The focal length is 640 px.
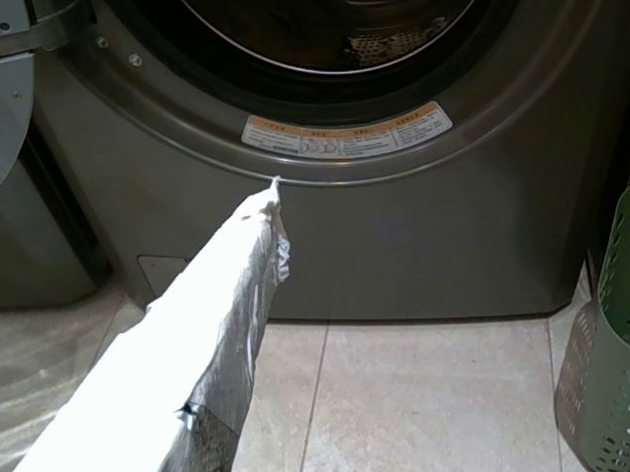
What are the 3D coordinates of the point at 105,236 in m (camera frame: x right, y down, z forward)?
(-0.277, 0.003, 0.927)

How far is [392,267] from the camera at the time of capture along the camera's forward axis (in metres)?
0.881

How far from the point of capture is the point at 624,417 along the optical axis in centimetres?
62.2

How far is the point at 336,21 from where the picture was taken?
1.105 meters

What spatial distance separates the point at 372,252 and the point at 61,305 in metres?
0.529

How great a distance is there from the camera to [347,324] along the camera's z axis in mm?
996

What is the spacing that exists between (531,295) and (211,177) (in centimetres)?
47.2

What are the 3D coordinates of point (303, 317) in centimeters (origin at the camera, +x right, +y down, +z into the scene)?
(-1.5, 12.4, 98.4)

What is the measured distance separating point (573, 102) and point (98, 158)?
548 millimetres

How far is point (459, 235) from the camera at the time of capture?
822 mm

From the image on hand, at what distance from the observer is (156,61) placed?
0.738 m

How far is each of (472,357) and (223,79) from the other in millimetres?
514

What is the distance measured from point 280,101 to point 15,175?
369 mm

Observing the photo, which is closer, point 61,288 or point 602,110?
point 602,110

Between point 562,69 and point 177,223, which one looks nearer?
point 562,69

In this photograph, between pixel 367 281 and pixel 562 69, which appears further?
pixel 367 281

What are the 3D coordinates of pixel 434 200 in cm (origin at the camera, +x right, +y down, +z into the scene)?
(14.7, -4.4, 78.3)

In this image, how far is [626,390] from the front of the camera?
1.932ft

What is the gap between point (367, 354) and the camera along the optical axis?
37.56 inches

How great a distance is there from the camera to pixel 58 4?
67.0 centimetres

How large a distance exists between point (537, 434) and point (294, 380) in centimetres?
35.2
